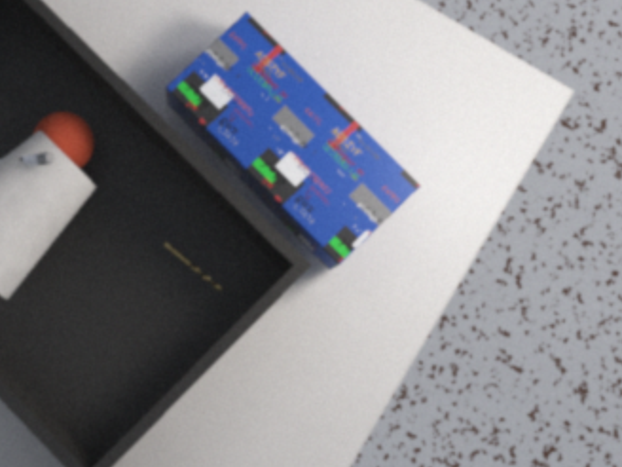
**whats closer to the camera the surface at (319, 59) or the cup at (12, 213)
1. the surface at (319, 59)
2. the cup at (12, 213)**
2. the cup at (12, 213)

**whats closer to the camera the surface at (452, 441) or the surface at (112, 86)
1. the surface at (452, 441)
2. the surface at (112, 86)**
2. the surface at (112, 86)

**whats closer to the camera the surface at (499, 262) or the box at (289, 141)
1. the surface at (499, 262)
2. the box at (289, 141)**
2. the box at (289, 141)

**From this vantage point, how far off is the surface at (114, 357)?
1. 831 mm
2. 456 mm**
1. 831 mm

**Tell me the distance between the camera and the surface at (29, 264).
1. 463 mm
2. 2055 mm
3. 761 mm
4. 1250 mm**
3. 761 mm

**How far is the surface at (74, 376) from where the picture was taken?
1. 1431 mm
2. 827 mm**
2. 827 mm

